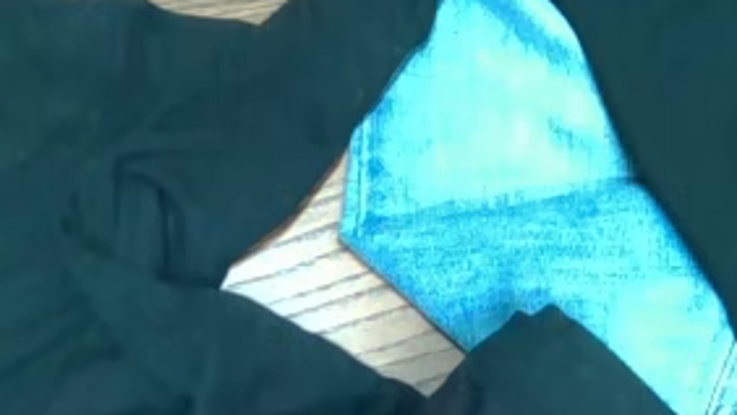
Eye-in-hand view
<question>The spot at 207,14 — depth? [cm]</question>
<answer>Roughly 36.8 cm</answer>
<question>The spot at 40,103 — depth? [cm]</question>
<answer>Roughly 34.4 cm</answer>
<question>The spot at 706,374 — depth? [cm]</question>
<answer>Roughly 33.5 cm</answer>
